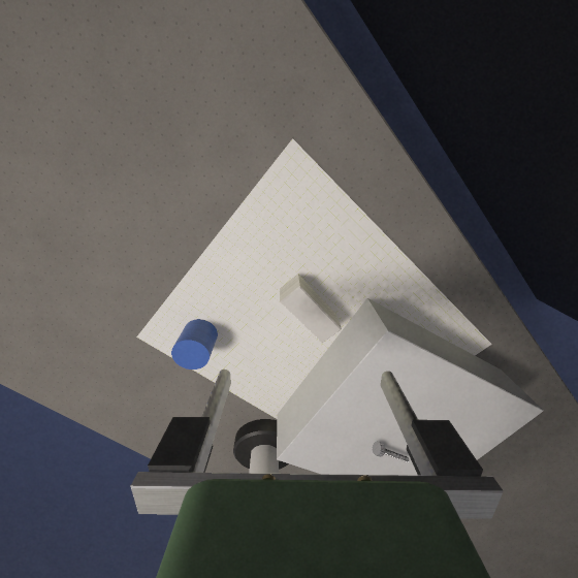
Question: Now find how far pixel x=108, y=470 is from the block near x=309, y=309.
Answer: 2.115 m

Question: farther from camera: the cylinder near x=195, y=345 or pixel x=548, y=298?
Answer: Pixel x=548, y=298

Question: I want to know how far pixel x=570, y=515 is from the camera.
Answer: 0.516 m

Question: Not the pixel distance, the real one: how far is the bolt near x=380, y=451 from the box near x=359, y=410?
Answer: 0.056 m

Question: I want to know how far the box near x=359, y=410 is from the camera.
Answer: 0.281 m

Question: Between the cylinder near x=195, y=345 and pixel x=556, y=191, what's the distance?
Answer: 0.884 m

